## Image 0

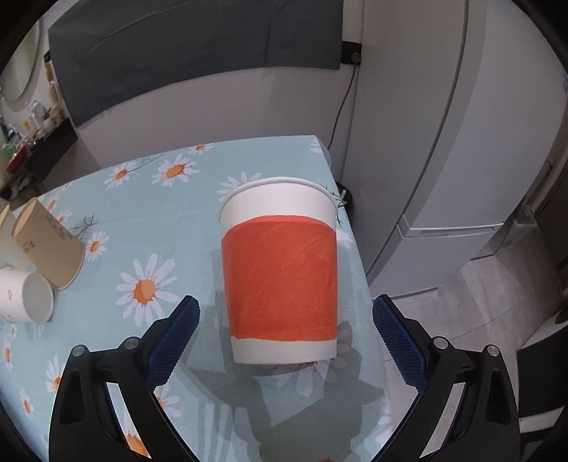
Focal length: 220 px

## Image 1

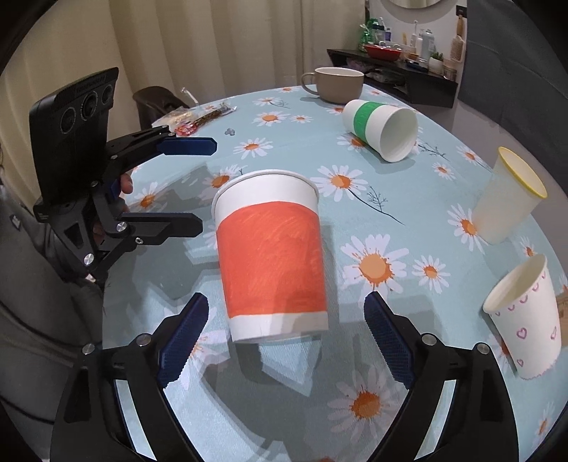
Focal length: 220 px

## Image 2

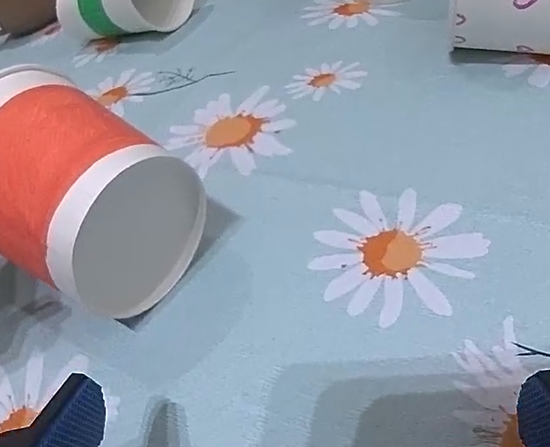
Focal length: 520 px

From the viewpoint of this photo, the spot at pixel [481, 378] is 123 millimetres away.
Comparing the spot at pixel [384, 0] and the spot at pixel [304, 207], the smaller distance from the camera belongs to the spot at pixel [304, 207].
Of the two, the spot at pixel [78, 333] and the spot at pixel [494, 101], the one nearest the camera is the spot at pixel [78, 333].
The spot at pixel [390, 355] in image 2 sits 135 millimetres from the camera.
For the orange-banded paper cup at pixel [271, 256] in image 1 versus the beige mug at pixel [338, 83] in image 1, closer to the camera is the orange-banded paper cup.
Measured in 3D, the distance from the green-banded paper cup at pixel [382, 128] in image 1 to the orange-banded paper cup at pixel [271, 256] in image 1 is 198 millimetres.
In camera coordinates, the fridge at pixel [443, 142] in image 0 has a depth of 278 millimetres.
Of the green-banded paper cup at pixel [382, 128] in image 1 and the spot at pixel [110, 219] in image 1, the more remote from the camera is the green-banded paper cup at pixel [382, 128] in image 1.
